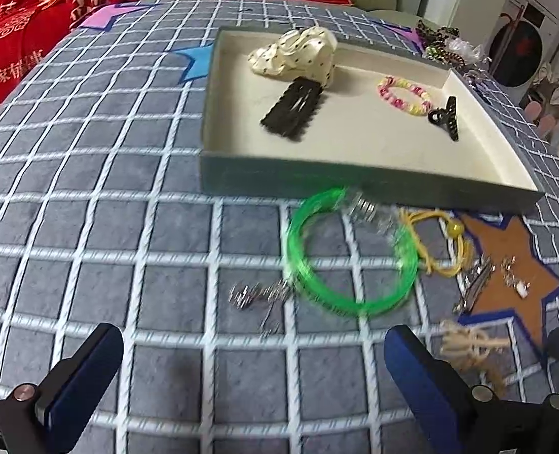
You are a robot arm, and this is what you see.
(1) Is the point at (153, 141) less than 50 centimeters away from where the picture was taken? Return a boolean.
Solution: true
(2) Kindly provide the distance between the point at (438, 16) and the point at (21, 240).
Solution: 153.9 centimeters
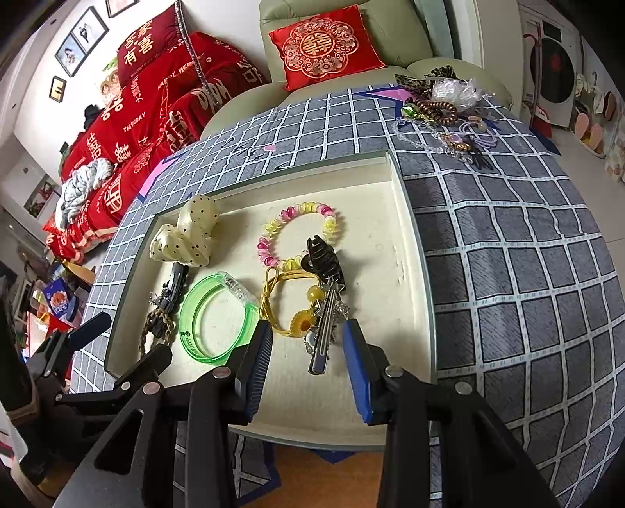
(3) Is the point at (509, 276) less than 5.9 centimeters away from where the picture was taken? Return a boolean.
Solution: false
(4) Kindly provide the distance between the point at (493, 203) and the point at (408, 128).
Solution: 14.7 centimeters
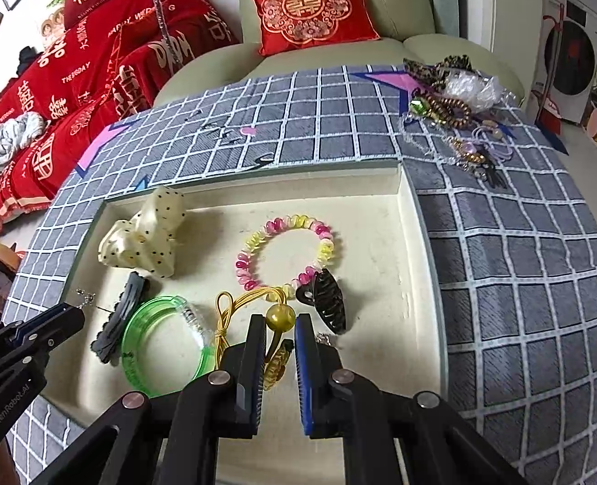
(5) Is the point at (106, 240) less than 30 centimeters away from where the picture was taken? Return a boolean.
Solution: true
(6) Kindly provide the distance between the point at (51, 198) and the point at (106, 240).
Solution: 155.6 centimeters
